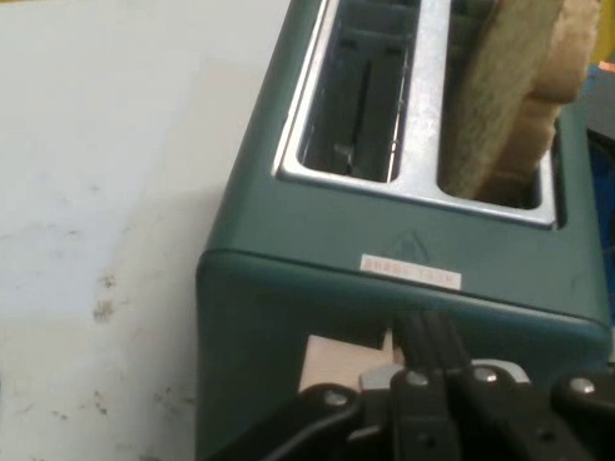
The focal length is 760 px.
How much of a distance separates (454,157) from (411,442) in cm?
23.4

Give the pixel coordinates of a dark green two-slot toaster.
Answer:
(262, 292)

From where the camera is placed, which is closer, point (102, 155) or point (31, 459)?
point (31, 459)

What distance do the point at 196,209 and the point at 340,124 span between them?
11.1 cm

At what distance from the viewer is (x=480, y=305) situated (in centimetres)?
22.4

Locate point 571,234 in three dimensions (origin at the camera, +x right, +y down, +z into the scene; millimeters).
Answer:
(85, 1, 247)

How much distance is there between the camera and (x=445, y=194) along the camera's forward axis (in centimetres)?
25.3

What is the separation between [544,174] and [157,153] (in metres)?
0.283

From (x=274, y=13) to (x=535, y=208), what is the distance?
40.4 centimetres

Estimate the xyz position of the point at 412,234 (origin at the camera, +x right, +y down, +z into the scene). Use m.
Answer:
(0.033, 0.001, 0.239)

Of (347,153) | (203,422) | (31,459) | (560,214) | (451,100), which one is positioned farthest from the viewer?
(347,153)

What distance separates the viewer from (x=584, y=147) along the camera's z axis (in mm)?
283

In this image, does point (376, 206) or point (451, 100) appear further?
point (451, 100)

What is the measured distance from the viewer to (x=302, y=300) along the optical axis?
0.228 m

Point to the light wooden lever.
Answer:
(338, 363)

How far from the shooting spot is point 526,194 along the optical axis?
0.267 metres

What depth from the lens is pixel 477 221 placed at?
246 mm

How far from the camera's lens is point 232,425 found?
0.288 meters

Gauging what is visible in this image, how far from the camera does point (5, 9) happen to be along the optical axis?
57.3cm
